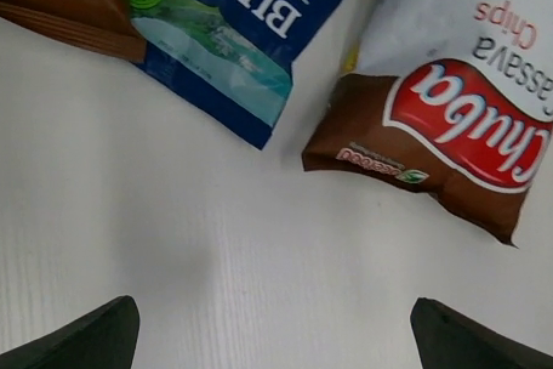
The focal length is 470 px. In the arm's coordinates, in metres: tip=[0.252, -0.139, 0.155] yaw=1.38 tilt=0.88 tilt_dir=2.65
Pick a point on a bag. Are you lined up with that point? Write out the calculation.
Bag: pixel (227, 22)
Spot straight below the gripper: (198, 273)
Offset right in the picture ≈ 0.011 m
Offset up in the picture ≈ 0.143 m
Picture right, in the arm's axes = (cos(yaw), sin(yaw)) = (cos(1.38), sin(1.38)) = (0.190, 0.982)
Picture up, in the arm's axes = (-sin(yaw), cos(yaw)) = (-0.982, 0.190)
Move = offset right × picture right + offset up × picture up = 0.011 × (0.190, 0.982) + 0.143 × (-0.982, 0.190) = (-0.138, 0.038) m
Target = tip + move = (0.252, -0.139) + (-0.138, 0.038) = (0.114, -0.101) m
Distance to move = √((-0.138)² + 0.038²) = 0.143 m
Lined up (within 0.02 m)? 0.143 ≥ 0.02, so no
